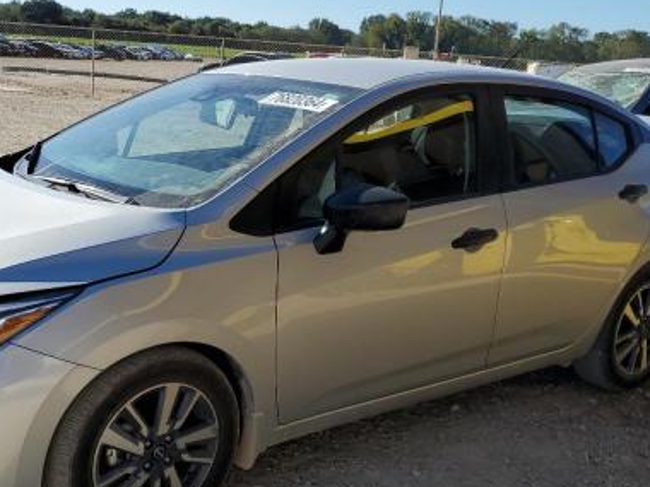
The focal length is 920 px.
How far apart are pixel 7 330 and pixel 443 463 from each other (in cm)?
211

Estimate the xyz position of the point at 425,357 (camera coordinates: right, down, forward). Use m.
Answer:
(0.42, 0.49, 3.92)

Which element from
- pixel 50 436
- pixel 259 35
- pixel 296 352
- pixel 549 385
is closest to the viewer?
pixel 50 436

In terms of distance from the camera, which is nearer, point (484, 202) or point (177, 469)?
point (177, 469)

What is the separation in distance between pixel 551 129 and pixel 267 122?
1518 millimetres

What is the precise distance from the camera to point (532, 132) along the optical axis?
14.5 feet

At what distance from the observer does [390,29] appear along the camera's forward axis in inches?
1731

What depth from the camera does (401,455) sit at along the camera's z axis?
4066mm

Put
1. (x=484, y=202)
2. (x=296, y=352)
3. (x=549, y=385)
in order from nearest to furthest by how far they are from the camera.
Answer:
(x=296, y=352), (x=484, y=202), (x=549, y=385)

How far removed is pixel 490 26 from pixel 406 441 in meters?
29.1

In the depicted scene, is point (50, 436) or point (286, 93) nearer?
point (50, 436)

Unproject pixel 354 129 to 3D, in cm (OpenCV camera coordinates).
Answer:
(11, -45, 365)

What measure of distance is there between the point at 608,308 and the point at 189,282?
2.55m

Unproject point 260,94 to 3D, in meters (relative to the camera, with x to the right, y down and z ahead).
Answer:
(-0.28, -0.64, 4.01)

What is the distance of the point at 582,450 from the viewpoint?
170 inches

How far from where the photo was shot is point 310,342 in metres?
3.45

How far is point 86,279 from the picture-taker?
2.85 meters

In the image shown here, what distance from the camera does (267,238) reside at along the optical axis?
331 centimetres

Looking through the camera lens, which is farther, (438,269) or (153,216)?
(438,269)

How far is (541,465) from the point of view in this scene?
413cm

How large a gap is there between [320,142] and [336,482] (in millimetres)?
1392

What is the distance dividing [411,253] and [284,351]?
2.31 feet

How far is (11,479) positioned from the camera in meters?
2.75
